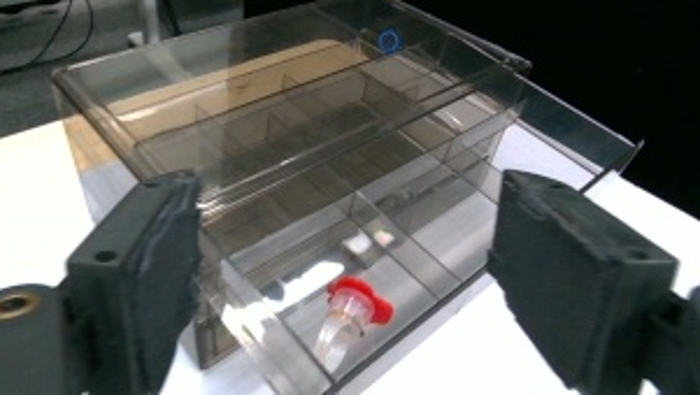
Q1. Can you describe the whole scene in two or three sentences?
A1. A tinted see-through box with divided compartments sits on a white surface, and one of its drawers is pulled out. A small clear object with a red top lies in the drawer's front compartment. Black gripper fingers stand at the left and right, and the background is dark with some cables at the upper left.

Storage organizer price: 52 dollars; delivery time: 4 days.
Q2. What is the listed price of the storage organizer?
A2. The listed price is 52 dollars.

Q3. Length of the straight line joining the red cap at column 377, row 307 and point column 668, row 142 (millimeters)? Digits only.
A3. 851

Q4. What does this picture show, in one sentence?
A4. Two dark gripper fingers frame a smoky transparent drawer organizer with a small clear and red item in its pulled-out drawer.

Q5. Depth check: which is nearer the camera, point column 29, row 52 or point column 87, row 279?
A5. point column 87, row 279

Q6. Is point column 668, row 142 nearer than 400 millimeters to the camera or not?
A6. No.

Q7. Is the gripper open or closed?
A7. The gripper is open.

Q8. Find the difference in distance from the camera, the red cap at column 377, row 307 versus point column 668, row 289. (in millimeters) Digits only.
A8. 113

